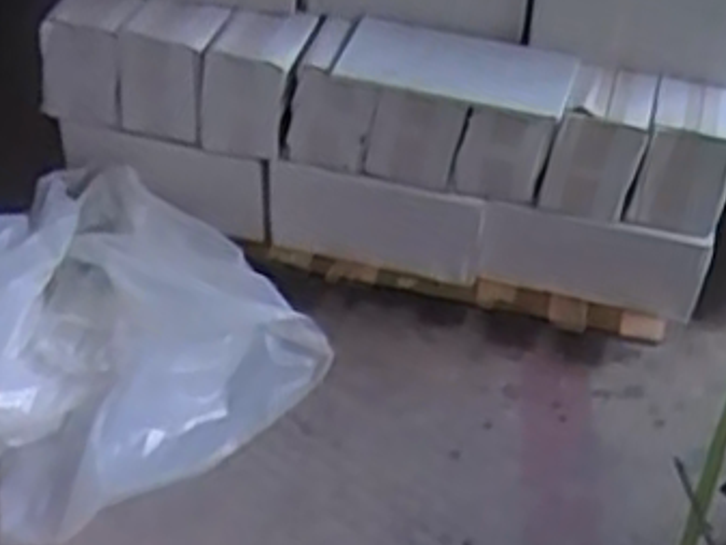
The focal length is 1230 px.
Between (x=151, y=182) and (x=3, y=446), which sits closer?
(x=3, y=446)

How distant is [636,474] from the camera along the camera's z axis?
170.9 centimetres

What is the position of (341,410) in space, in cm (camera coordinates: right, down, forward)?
(-3.2, 20.4, 181.1)

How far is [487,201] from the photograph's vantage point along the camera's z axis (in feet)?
5.836

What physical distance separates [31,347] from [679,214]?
0.945 meters

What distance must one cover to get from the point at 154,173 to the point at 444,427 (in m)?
0.614

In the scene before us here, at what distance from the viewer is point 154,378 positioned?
1761 millimetres

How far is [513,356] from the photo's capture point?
6.174 feet

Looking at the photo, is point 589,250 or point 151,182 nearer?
point 589,250

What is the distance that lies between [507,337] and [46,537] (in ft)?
2.436

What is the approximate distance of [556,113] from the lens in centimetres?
165.3

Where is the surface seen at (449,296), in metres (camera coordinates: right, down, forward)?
(0.135, 0.037, 1.925)

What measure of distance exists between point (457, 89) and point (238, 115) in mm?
362

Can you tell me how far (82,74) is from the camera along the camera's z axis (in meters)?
1.941

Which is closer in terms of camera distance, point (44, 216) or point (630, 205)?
point (630, 205)

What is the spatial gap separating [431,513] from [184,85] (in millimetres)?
750

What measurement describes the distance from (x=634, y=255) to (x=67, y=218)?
0.857 m

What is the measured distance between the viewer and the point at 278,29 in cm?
184.7

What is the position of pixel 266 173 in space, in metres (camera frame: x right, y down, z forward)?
(-0.148, -0.151, 1.901)

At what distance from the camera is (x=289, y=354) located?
1.843 metres

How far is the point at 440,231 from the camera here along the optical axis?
1846mm
